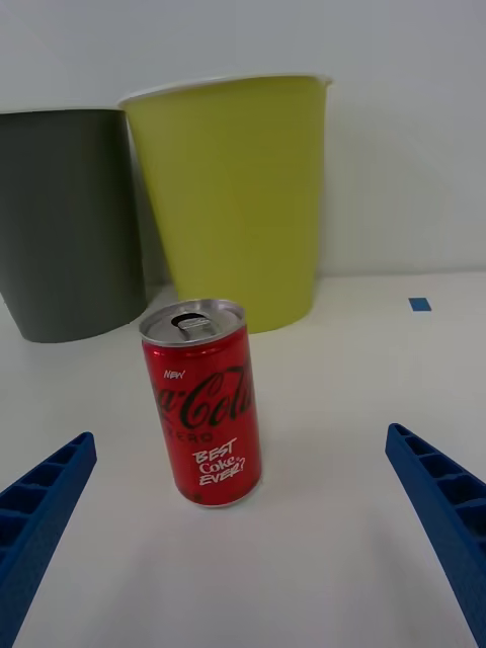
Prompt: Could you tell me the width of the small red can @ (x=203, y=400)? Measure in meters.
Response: 0.048 m

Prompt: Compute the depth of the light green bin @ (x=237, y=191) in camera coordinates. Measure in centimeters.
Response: 34.3 cm

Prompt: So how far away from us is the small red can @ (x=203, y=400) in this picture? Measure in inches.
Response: 7.2 in

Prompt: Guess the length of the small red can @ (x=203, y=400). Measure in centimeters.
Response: 11.1 cm

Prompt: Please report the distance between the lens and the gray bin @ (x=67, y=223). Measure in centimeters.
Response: 39.0 cm

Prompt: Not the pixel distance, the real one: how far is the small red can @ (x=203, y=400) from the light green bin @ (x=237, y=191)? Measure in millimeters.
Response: 221 mm

